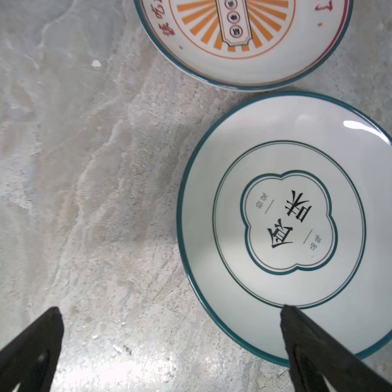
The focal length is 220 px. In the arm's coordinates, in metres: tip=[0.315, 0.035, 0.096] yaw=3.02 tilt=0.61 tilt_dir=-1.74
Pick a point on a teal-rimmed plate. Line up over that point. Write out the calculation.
Teal-rimmed plate: pixel (302, 223)
Spot straight below the gripper: (164, 274)
Error right in the picture ~ 0.118 m
Error up in the picture ~ 0.038 m
Picture right, in the arm's axes = (cos(yaw), sin(yaw)) = (cos(3.02), sin(3.02)) = (-0.993, 0.121)
Picture up, in the arm's axes = (-sin(yaw), cos(yaw)) = (-0.121, -0.993)
Move = error right * picture right + error up * picture up = 0.118 * (-0.993, 0.121) + 0.038 * (-0.121, -0.993) = (-0.122, -0.023) m
Goal = tip + move = (0.315, 0.035) + (-0.122, -0.023) = (0.193, 0.012) m
Distance to move = sqrt((-0.122)**2 + (-0.023)**2) = 0.124 m
Lined up to begin with (within 0.02 m)? 0.124 >= 0.02, so no
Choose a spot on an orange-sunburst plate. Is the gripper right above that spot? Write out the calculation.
Orange-sunburst plate: pixel (241, 37)
Spot straight below the gripper: (164, 274)
Error right in the picture ~ 0.073 m
Error up in the picture ~ 0.202 m
Picture right, in the arm's axes = (cos(yaw), sin(yaw)) = (cos(3.02), sin(3.02)) = (-0.993, 0.121)
Picture up, in the arm's axes = (-sin(yaw), cos(yaw)) = (-0.121, -0.993)
Move = error right * picture right + error up * picture up = 0.073 * (-0.993, 0.121) + 0.202 * (-0.121, -0.993) = (-0.097, -0.192) m
Goal = tip + move = (0.315, 0.035) + (-0.097, -0.192) = (0.218, -0.157) m
Distance to move = sqrt((-0.097)**2 + (-0.192)**2) = 0.215 m
Lined up (within 0.02 m)? 0.215 >= 0.02, so no
